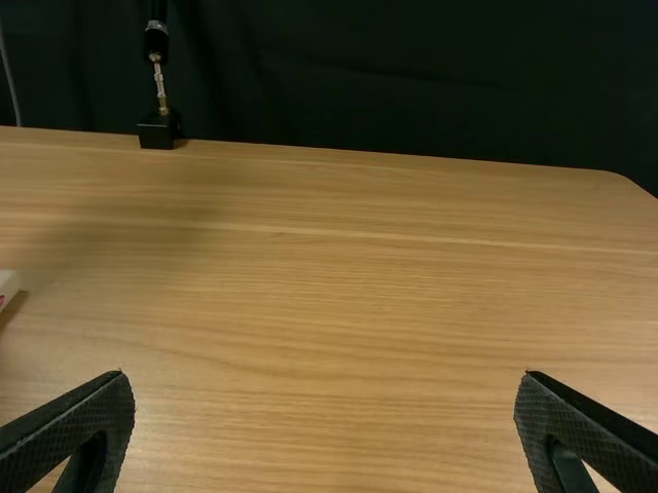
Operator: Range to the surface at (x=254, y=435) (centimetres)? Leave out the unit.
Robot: 23.5
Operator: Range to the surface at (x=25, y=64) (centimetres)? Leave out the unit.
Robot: 64.9
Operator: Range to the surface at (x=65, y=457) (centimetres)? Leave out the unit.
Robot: 7.2
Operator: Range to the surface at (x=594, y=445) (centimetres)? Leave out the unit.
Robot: 6.7
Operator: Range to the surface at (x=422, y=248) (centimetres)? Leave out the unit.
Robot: 41.0
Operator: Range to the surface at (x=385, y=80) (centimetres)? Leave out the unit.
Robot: 64.1
